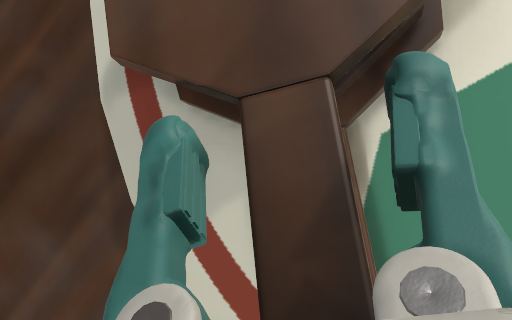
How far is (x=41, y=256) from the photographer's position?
0.21 meters

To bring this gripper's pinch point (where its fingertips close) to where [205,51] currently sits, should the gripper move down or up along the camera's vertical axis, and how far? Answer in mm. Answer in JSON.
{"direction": "up", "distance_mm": 22}

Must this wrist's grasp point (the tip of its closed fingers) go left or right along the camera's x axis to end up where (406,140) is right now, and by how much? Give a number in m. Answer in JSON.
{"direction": "right", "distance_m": 0.023}

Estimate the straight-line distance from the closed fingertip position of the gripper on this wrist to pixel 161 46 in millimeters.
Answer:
50

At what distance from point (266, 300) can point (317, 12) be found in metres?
0.08

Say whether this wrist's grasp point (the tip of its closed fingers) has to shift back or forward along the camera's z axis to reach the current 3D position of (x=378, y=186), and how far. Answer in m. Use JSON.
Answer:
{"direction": "forward", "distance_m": 0.047}

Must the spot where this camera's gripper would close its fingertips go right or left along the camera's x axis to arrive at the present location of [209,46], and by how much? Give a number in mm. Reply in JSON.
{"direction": "left", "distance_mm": 25}

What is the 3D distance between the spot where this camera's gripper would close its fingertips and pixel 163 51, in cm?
4.8

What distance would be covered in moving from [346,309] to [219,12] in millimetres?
98

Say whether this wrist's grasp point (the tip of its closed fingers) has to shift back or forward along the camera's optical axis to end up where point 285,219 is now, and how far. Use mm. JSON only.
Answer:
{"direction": "back", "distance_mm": 21}

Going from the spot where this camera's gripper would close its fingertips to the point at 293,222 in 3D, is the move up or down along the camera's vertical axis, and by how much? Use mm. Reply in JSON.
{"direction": "down", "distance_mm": 29}

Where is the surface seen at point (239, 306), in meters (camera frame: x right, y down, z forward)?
(-0.008, 0.067, 0.180)

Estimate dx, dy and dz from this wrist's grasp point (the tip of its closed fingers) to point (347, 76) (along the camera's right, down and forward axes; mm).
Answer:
(27, -20, 35)

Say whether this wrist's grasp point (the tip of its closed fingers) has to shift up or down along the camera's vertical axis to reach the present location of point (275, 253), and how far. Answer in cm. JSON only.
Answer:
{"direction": "down", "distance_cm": 3.7}

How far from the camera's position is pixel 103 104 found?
213 millimetres

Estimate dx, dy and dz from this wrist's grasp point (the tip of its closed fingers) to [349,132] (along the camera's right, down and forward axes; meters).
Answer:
(0.032, 0.001, 0.053)

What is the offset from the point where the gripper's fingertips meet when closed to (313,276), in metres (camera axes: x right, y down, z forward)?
(0.004, 0.041, -0.028)

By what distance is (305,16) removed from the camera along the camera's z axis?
11.9 cm

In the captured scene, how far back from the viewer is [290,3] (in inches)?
4.81

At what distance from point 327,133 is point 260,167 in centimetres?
2.0
